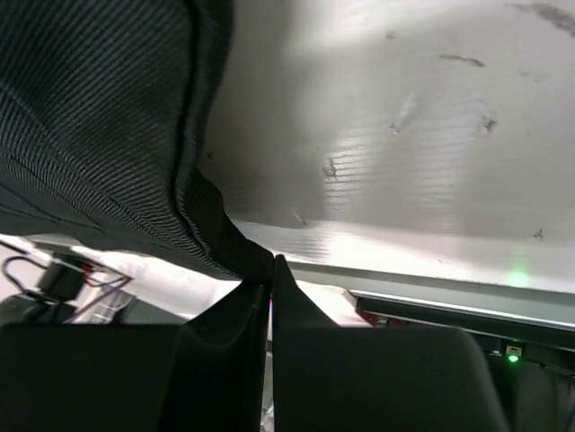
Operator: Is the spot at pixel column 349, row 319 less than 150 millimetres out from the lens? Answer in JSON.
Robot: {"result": false}
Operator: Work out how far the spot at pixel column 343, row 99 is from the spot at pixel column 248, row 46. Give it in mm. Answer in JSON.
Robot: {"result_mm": 27}
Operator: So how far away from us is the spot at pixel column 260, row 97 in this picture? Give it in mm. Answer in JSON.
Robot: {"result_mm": 99}
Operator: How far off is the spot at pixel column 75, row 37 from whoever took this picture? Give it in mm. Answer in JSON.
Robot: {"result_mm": 73}
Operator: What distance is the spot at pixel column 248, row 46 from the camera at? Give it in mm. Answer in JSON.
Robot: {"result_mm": 84}
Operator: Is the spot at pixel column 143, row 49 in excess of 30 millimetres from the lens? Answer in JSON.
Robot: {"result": true}
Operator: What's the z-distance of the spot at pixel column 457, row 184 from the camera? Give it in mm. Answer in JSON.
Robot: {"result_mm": 105}
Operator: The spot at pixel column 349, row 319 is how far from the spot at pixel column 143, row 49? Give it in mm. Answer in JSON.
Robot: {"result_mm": 276}
